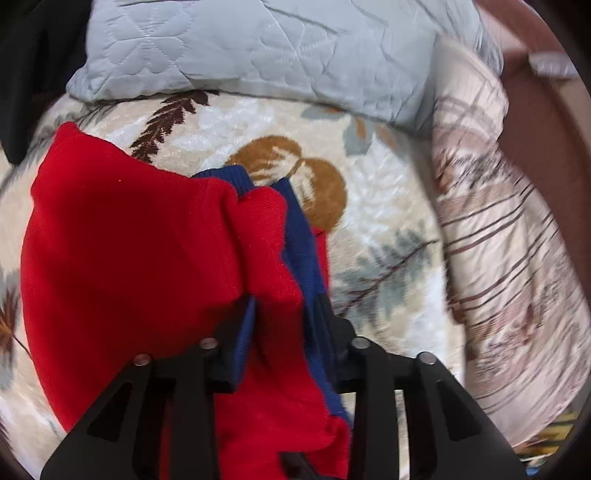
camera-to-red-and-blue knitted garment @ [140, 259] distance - 10 centimeters
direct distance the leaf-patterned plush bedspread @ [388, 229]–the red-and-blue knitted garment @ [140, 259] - 22 centimeters
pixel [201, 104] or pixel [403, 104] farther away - Pixel [403, 104]
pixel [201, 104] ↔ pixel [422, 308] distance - 30 centimeters
